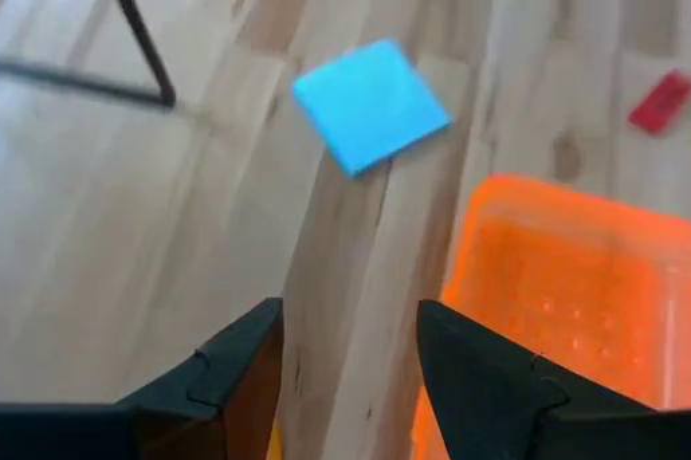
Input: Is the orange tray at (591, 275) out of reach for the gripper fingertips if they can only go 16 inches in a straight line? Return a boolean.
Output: false
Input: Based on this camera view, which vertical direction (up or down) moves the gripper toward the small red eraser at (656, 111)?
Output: up
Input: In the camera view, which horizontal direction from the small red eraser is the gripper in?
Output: left
